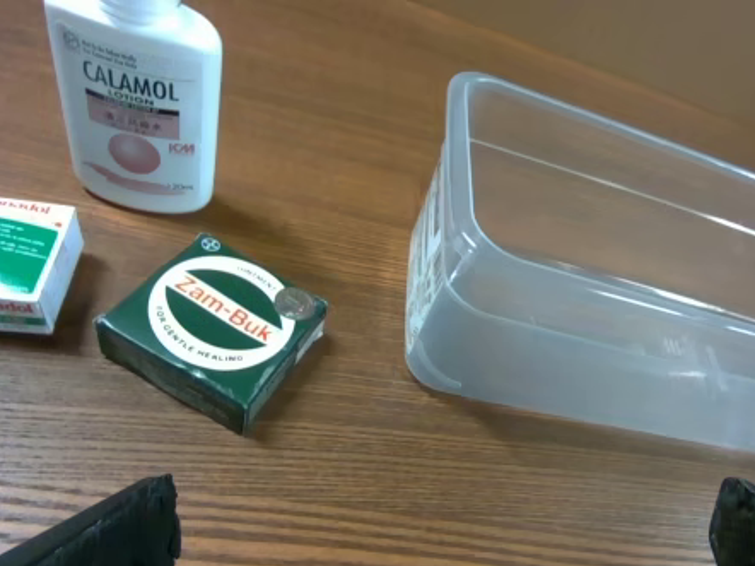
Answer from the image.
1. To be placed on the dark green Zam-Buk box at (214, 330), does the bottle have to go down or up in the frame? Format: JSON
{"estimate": "down"}
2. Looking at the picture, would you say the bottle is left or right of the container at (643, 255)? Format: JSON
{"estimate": "left"}
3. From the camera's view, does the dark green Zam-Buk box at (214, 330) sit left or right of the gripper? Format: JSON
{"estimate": "left"}
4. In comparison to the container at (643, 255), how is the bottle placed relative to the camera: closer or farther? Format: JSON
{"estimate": "closer"}
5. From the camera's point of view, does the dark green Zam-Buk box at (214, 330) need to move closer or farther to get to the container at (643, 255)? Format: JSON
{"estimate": "farther"}
